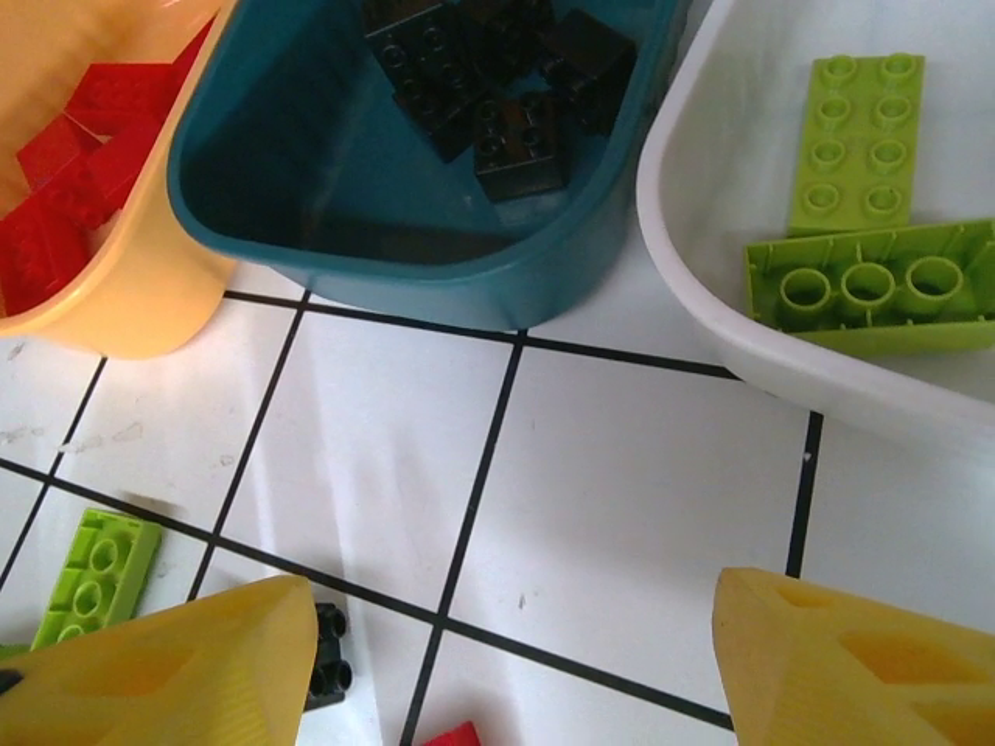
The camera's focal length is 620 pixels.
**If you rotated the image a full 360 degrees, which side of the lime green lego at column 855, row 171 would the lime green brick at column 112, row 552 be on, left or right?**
left

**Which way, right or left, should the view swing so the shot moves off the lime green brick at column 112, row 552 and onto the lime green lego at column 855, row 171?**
right

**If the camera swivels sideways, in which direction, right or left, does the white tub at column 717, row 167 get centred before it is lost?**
right

